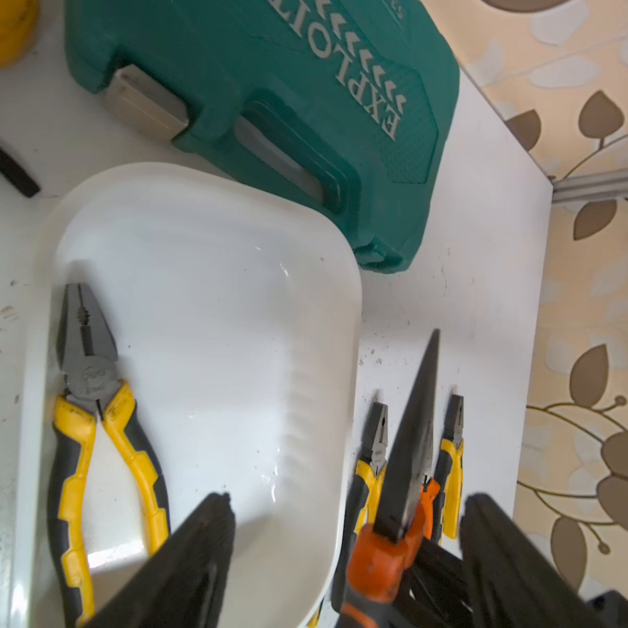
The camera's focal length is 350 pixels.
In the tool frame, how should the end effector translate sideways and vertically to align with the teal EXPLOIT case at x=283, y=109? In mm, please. Left: 39 mm / up: 94 mm.
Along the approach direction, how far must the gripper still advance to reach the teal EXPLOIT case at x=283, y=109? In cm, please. 17.2 cm.
